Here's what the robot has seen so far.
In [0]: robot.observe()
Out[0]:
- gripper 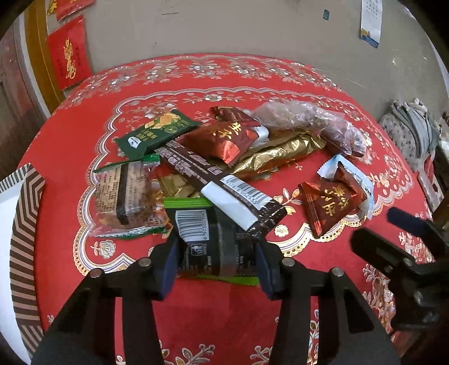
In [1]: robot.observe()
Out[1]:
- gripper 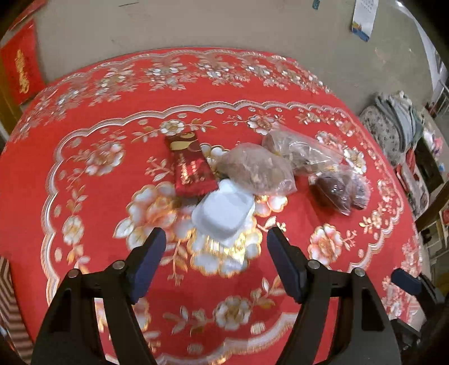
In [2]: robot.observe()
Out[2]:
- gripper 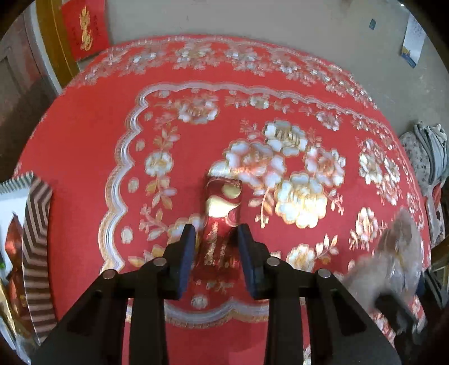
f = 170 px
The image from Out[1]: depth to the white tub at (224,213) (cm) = 13
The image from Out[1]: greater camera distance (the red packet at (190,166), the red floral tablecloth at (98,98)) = red floral tablecloth
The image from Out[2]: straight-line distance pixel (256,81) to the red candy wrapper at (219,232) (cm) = 25
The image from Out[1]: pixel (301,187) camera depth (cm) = 18
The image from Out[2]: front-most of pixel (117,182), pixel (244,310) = pixel (244,310)
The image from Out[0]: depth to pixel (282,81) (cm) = 34
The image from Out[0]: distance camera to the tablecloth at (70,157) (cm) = 17
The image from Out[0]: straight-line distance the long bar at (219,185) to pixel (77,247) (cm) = 14
